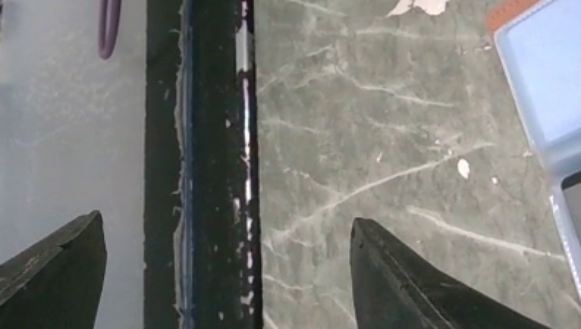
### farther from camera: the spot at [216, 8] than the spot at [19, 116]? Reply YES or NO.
NO

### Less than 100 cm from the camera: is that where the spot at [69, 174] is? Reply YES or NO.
YES

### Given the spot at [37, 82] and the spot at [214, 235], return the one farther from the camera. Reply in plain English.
As for the spot at [37, 82] and the spot at [214, 235], the farther away is the spot at [37, 82].

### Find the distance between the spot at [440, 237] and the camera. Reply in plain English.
Measured from the camera, the spot at [440, 237] is 28 cm away.

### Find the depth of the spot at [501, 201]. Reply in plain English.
The image puts the spot at [501, 201] at a depth of 26 cm.

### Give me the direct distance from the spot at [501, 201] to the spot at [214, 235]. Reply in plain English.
The estimated distance from the spot at [214, 235] to the spot at [501, 201] is 19 cm.

